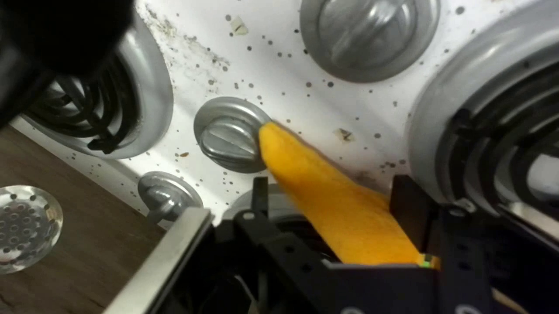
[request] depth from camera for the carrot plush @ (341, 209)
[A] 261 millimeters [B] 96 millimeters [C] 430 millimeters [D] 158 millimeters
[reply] D
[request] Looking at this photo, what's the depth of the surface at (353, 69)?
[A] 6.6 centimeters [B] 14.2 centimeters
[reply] B
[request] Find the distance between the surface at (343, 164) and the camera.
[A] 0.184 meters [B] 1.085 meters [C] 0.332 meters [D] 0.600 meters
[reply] A
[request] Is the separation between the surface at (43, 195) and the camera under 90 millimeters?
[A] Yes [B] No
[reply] B
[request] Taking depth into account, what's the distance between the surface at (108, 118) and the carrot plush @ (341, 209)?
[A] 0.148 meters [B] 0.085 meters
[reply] A
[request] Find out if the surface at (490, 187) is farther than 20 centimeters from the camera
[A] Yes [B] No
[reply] B
